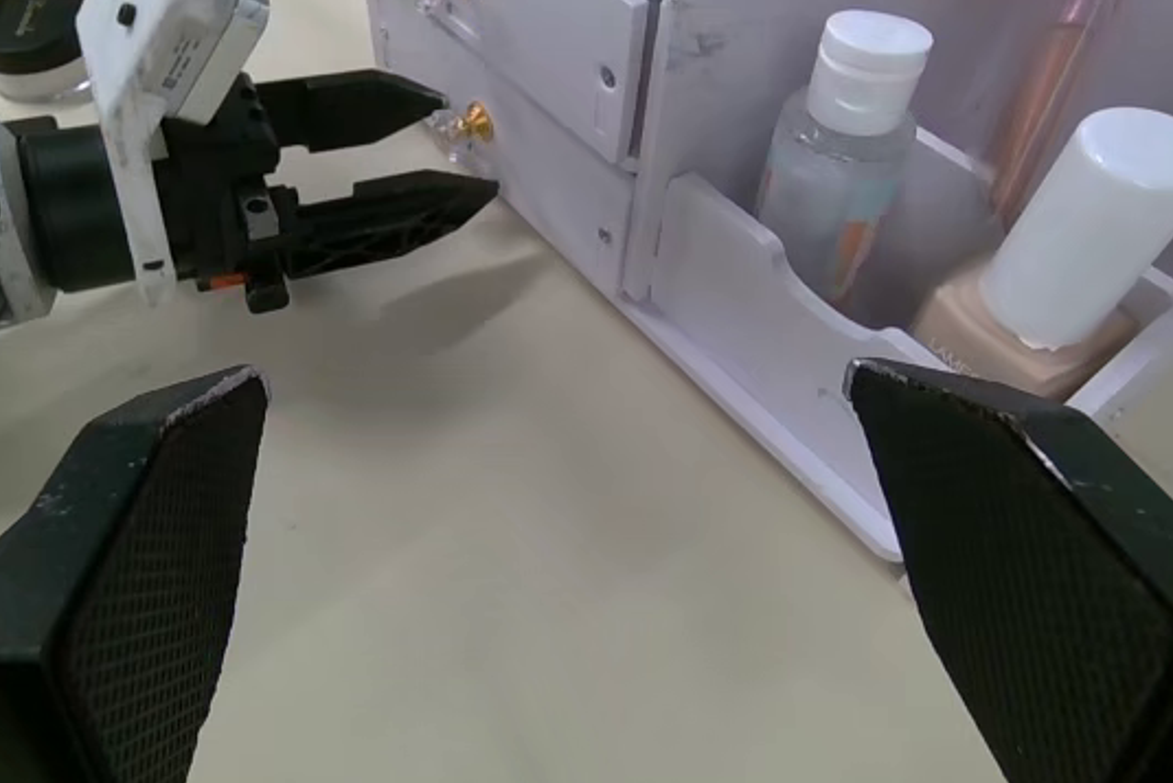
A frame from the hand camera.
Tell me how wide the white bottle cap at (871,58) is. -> approximately 2.1cm
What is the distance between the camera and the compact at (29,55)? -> approximately 35.4cm
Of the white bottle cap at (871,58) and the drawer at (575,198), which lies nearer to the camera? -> the white bottle cap
